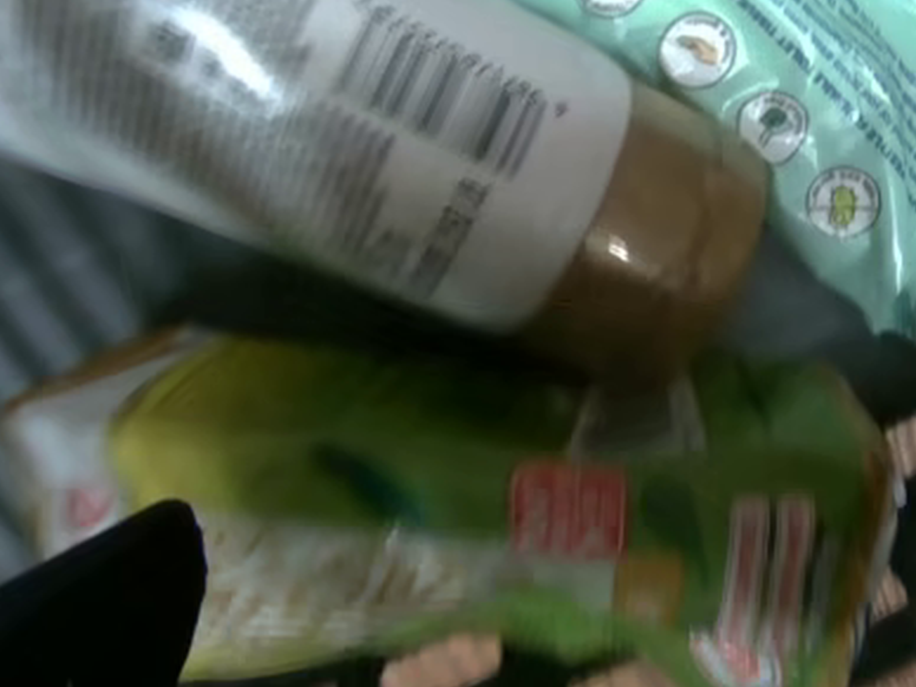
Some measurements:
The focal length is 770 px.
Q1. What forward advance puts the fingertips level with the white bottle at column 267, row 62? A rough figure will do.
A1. 4 centimeters

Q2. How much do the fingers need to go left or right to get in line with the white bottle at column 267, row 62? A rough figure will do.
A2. 4 centimeters to the left

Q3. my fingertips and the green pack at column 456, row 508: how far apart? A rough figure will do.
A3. 3 centimeters

